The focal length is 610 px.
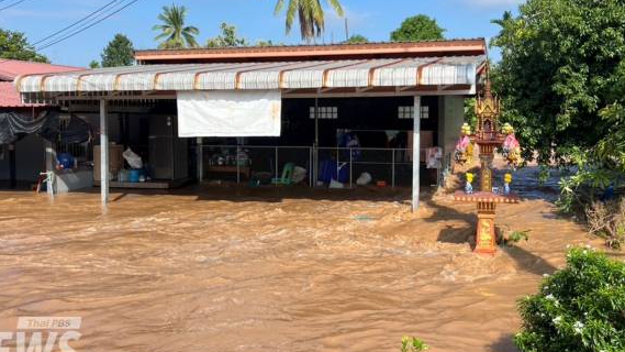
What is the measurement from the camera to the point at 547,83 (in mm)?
13557

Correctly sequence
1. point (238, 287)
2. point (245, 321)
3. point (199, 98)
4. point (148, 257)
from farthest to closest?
point (199, 98), point (148, 257), point (238, 287), point (245, 321)

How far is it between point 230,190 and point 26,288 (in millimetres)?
11026

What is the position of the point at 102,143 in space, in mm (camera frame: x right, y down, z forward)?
(-5732, -886, 16785)

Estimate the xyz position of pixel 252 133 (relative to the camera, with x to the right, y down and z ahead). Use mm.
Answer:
(-1471, -1032, 14860)

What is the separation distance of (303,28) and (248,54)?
18.3 metres

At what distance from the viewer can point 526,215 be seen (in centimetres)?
1255

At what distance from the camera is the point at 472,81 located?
41.3ft

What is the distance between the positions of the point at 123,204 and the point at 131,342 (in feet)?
36.5

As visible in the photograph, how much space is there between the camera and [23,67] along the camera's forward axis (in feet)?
84.0

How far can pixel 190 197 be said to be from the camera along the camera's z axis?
17.9m

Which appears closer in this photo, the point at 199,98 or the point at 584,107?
the point at 584,107

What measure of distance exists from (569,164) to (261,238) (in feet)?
22.8

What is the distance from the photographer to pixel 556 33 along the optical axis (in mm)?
12582

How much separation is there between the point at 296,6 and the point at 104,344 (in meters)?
33.3

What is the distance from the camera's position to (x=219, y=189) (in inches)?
765

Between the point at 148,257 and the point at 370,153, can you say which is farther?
the point at 370,153

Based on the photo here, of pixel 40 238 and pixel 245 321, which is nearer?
pixel 245 321

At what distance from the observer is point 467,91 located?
45.2 feet

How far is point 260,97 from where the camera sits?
14.7 metres

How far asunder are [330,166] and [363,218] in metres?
5.91

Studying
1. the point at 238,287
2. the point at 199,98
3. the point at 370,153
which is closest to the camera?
the point at 238,287

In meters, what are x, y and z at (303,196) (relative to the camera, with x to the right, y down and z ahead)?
(-0.25, 0.59, 17.75)
